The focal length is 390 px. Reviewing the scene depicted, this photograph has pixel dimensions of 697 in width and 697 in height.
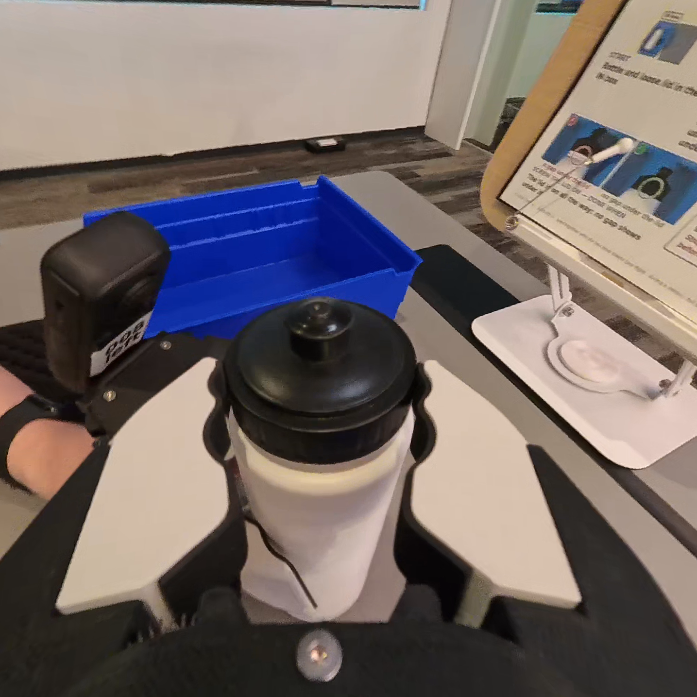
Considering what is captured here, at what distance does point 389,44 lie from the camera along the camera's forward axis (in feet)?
9.61

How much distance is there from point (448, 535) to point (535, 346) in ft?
1.48

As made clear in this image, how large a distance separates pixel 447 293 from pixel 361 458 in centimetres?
44.7

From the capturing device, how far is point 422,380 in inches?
4.71

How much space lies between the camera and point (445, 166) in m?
3.00

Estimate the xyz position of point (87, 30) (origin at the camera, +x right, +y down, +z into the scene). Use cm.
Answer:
(-133.8, -160.3, 207.5)

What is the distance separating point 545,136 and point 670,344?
209 mm

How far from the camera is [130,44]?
2.20m

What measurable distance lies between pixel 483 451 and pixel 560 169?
36.0 cm

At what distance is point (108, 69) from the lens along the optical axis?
2.20 meters

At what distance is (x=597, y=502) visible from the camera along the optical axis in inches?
13.30

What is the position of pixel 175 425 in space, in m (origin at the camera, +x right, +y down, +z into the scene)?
(-0.043, 0.019, 0.092)

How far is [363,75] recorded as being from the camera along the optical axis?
116.15 inches

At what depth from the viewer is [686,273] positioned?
0.30 m

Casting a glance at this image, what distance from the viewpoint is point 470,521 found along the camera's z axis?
0.234 ft

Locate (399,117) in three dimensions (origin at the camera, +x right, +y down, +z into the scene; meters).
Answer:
(0.382, -1.787, 3.292)
